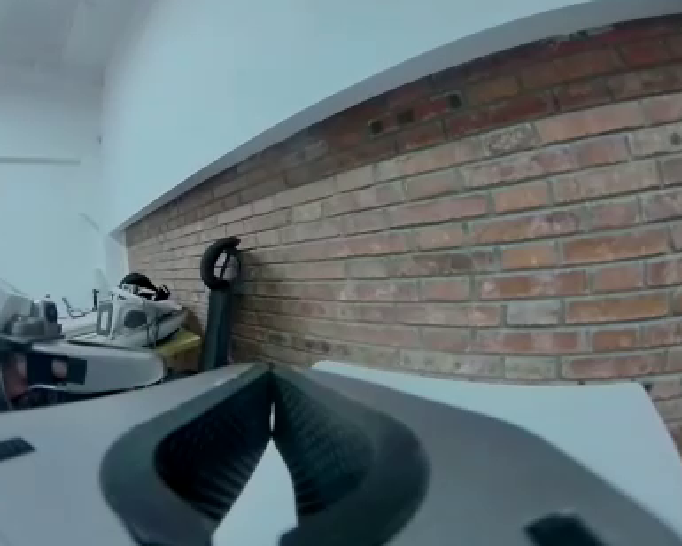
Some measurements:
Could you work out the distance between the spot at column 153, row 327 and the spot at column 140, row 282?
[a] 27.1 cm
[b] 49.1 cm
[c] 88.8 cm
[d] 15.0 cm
[a] 27.1 cm
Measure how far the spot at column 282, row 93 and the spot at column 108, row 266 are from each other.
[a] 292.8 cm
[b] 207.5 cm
[b] 207.5 cm
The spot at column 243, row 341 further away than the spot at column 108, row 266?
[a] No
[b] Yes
[a] No
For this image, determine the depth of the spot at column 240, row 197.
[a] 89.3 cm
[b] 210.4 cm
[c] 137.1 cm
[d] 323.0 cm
[a] 89.3 cm
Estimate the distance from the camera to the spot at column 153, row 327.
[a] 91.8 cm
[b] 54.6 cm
[a] 91.8 cm
